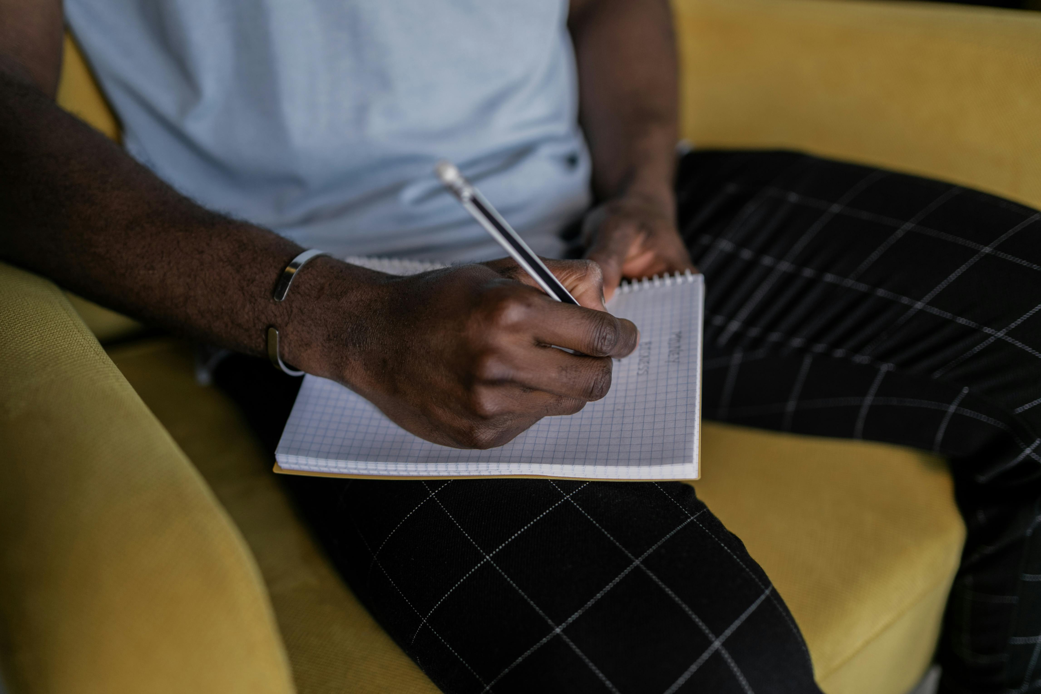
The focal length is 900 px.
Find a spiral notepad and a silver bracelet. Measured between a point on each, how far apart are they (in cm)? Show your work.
Spiral notepad: at (551, 445), depth ≈ 41.5 cm
Silver bracelet: at (281, 297), depth ≈ 43.1 cm
Offset across the image ≈ 14.7 cm
Depth offset = 43.1 − 41.5 = 1.6 cm
Distance = √(offset across the image² + depth offset²) = √(14.7² + 1.6²) = 14.8 cm
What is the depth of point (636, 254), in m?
0.541
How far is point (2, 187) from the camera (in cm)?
44.8
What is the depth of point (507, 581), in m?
0.398
